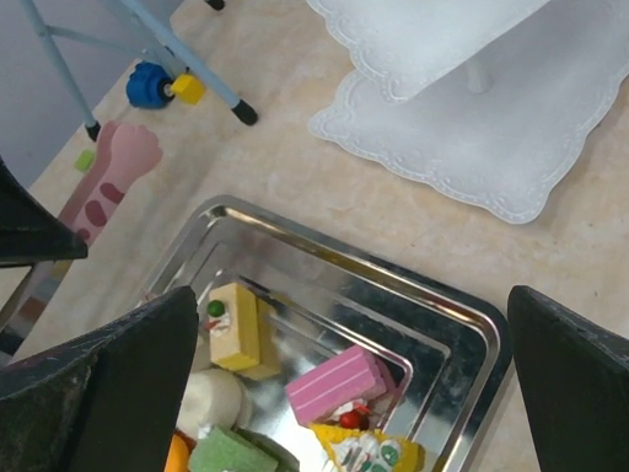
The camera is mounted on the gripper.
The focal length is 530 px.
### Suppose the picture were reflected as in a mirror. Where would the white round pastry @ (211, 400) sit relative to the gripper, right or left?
right

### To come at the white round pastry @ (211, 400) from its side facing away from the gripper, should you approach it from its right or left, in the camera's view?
left

